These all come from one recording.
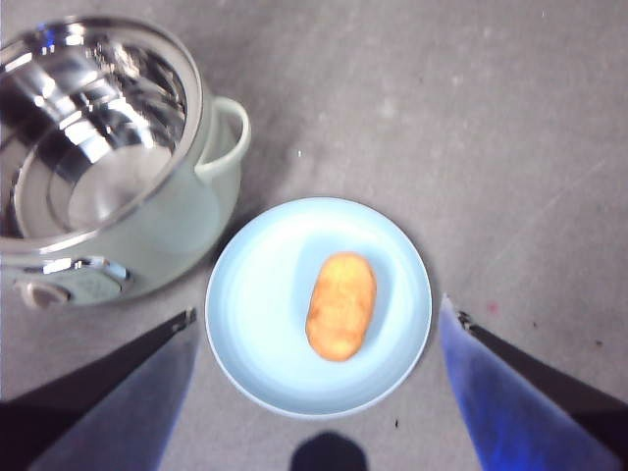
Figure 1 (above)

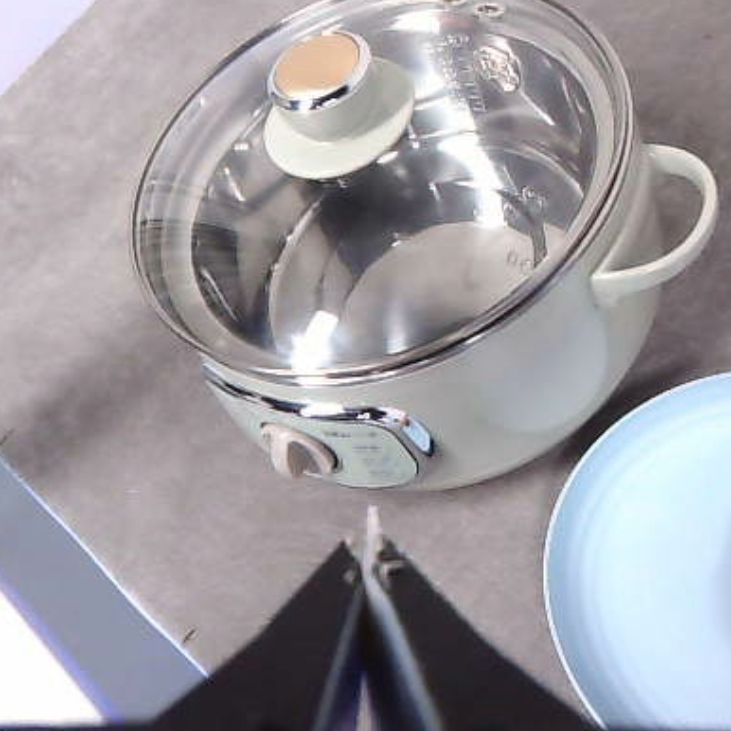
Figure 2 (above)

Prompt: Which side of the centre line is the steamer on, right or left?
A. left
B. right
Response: B

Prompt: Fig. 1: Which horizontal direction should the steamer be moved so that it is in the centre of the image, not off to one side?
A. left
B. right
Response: B

